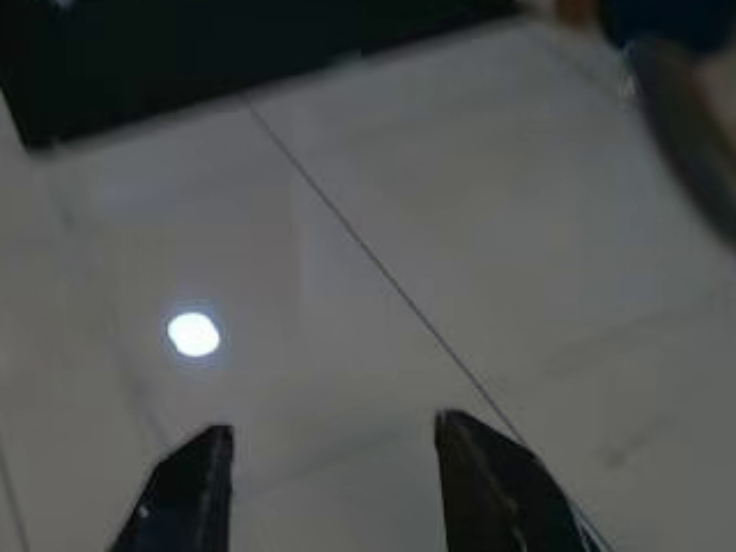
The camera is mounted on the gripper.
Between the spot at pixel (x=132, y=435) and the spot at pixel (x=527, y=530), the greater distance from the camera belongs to the spot at pixel (x=132, y=435).
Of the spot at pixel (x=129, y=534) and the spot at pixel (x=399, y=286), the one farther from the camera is the spot at pixel (x=399, y=286).
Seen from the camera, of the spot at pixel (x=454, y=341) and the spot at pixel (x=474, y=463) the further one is the spot at pixel (x=454, y=341).
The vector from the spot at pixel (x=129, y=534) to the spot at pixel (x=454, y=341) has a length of 1100 millimeters.
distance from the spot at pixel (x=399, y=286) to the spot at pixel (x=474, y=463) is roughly 1159 millimeters
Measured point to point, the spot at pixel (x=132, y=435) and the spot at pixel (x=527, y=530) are 1037 millimeters apart.
